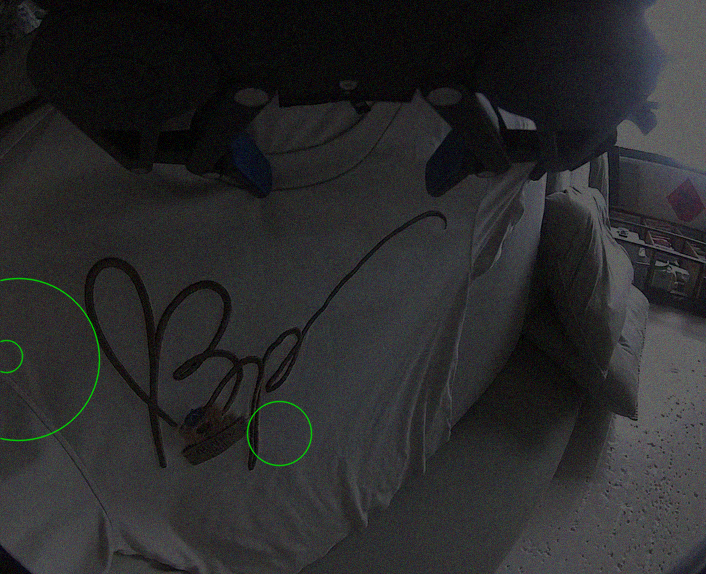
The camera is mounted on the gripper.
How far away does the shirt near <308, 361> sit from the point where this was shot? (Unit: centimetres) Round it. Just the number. 22
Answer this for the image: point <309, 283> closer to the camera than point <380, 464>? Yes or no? Yes
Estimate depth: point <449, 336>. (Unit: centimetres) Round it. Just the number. 38
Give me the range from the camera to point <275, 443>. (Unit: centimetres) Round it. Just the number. 22
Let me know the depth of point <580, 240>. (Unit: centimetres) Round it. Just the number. 64
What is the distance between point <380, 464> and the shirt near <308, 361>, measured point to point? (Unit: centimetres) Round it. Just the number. 24
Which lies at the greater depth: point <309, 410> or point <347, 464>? point <347, 464>
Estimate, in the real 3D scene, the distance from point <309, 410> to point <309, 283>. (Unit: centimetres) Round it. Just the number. 11
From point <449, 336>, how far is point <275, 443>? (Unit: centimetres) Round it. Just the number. 24
